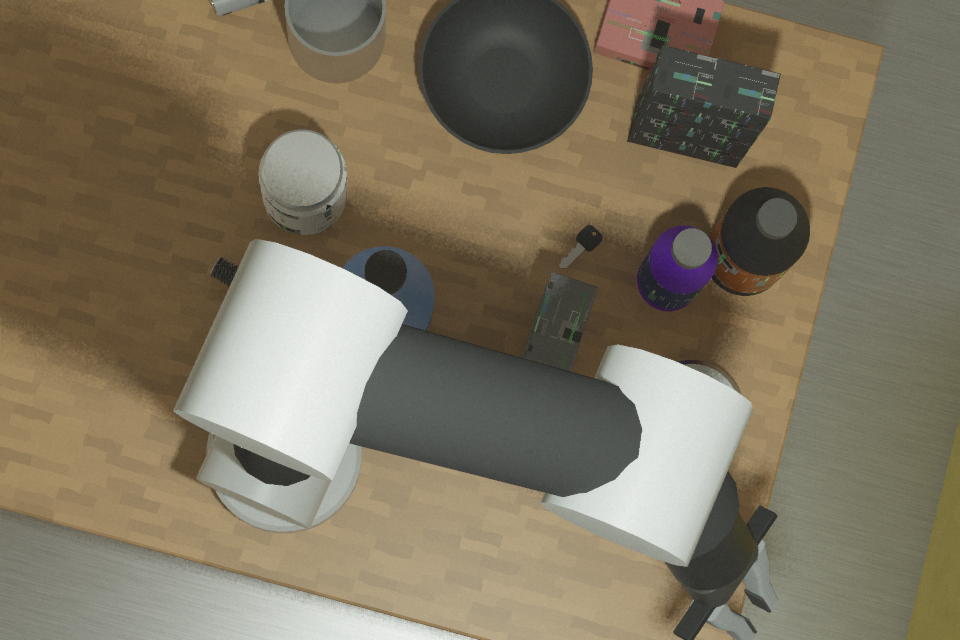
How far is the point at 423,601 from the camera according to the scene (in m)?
2.08

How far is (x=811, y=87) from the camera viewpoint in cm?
215.8

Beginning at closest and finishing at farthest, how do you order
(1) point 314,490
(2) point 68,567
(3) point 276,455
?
(3) point 276,455 → (1) point 314,490 → (2) point 68,567

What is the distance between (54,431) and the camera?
6.844 feet

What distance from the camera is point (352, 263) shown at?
191.8 cm

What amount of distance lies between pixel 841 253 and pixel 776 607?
425mm

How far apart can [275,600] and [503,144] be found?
0.97 meters

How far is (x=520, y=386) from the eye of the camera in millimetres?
1451

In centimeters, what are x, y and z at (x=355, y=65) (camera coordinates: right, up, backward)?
(-10.2, 20.9, -209.3)

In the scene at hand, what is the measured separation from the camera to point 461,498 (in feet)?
6.87

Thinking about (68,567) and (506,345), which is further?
(68,567)

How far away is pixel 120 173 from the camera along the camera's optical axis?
2120 mm

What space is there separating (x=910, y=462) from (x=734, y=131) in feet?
3.46

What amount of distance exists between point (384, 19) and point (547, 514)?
425 mm

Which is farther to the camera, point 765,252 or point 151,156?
point 151,156

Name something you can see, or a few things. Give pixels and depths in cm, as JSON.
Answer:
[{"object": "jar", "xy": [303, 182], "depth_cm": 201.7}, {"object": "key", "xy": [583, 244], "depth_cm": 212.5}]

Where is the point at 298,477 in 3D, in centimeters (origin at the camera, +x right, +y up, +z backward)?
(-13.3, -11.5, -186.6)

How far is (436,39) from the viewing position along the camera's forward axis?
212.0 cm
